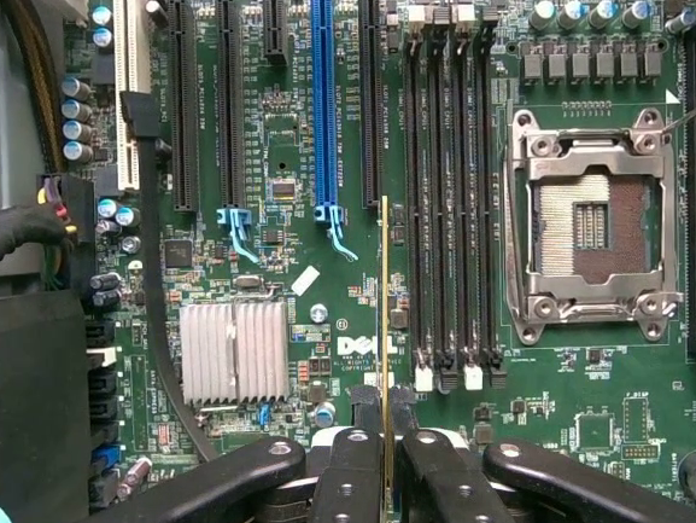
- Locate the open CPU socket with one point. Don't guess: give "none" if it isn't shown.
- x=591, y=228
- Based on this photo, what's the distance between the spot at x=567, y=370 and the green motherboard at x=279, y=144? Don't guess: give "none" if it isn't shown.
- 6.5 inches.
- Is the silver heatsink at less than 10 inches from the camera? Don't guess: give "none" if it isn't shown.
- Yes.
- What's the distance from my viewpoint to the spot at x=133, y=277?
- 8.4 inches.
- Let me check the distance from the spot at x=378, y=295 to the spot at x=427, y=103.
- 3.5 inches.
